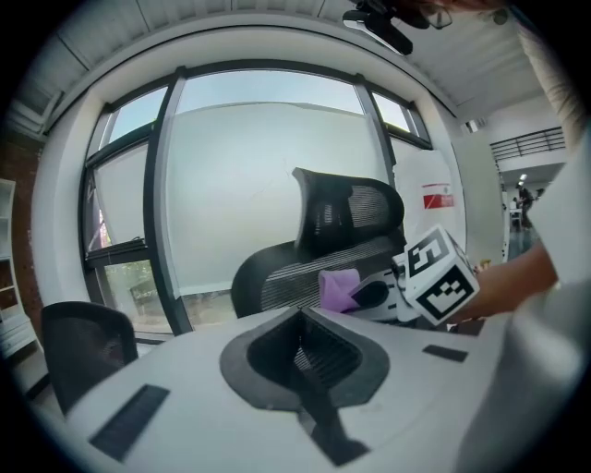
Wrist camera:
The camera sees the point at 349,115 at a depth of 91.8 cm.
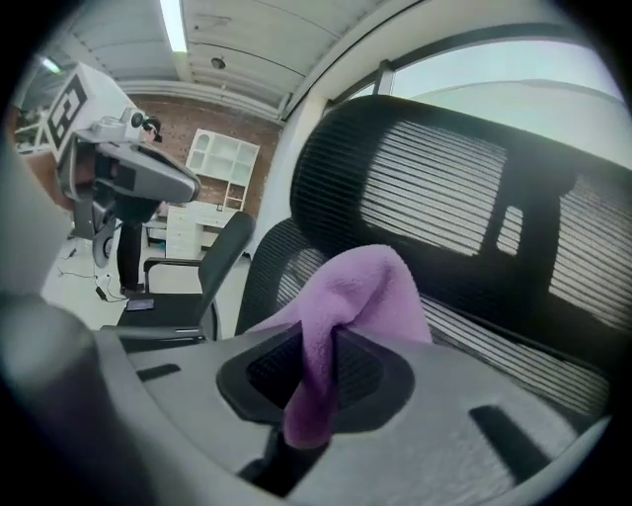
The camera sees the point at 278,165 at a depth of 180.4 cm.
